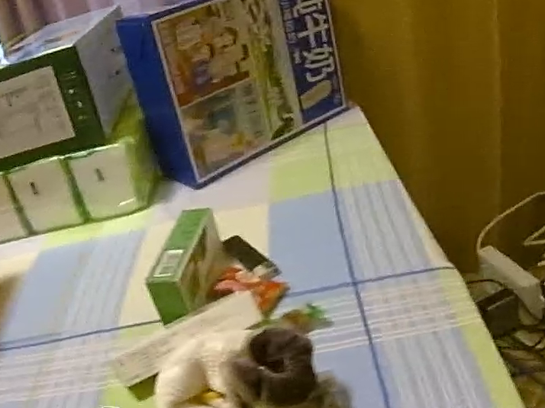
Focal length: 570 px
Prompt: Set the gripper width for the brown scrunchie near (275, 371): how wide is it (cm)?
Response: 5.2 cm wide.

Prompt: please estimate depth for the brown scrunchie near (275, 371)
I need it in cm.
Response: Approximately 36.4 cm.

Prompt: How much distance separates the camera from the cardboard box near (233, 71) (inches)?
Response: Maybe 26.6 in.

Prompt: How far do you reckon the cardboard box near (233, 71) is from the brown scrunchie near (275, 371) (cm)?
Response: My estimate is 45.0 cm.

